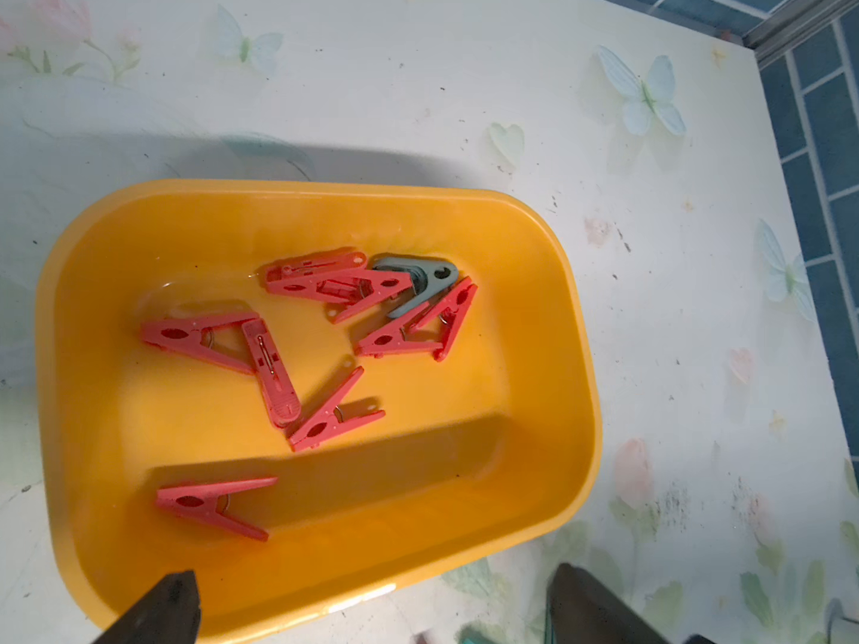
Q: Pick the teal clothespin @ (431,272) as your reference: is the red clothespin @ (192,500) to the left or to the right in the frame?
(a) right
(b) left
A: b
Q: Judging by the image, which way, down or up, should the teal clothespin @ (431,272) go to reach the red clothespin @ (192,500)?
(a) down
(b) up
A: a
